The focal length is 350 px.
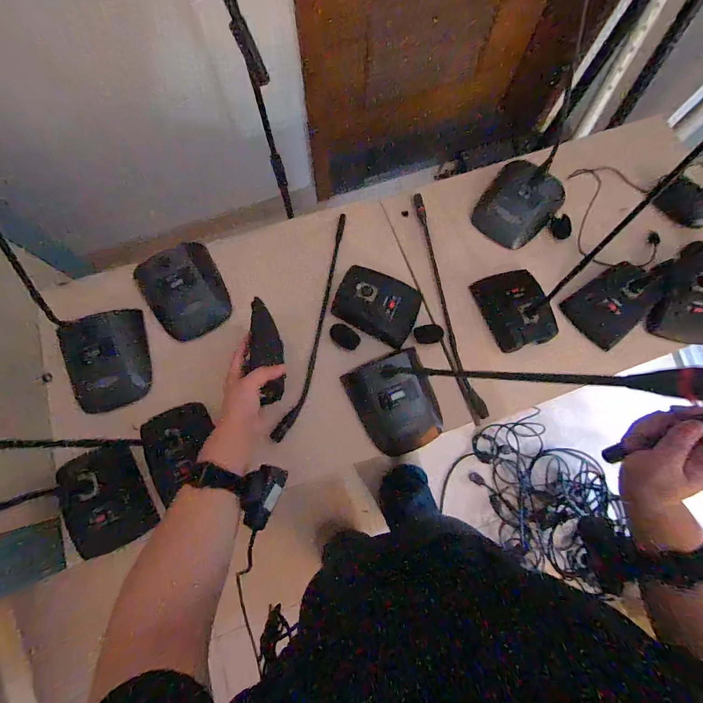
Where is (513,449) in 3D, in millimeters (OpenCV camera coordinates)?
(557, 339, 1200)

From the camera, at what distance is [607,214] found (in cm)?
58.3

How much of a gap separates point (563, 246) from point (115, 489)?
2.456 ft

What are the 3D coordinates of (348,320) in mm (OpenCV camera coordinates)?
(-4, -50, 568)

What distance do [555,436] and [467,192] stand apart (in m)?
0.90

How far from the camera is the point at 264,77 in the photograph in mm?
513

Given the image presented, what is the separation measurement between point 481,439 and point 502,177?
88.2 centimetres

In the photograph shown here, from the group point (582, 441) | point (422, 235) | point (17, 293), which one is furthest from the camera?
point (582, 441)

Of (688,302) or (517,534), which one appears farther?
(517,534)

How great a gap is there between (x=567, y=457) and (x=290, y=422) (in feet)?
3.40

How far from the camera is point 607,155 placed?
27.92 inches

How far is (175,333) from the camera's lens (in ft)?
1.89

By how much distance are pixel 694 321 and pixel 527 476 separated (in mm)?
763

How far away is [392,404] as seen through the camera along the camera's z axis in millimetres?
523

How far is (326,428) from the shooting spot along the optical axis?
537 millimetres

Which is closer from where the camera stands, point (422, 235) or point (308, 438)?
point (308, 438)

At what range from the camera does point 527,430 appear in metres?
1.19

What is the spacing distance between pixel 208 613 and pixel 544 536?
1142 millimetres

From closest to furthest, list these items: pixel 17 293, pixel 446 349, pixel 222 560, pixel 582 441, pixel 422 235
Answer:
pixel 222 560
pixel 17 293
pixel 446 349
pixel 422 235
pixel 582 441

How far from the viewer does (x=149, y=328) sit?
566 mm

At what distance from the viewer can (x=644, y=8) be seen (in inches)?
15.36

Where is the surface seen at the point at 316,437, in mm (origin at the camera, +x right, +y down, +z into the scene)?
(-53, 132, 532)

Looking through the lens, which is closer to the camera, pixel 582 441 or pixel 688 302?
pixel 688 302
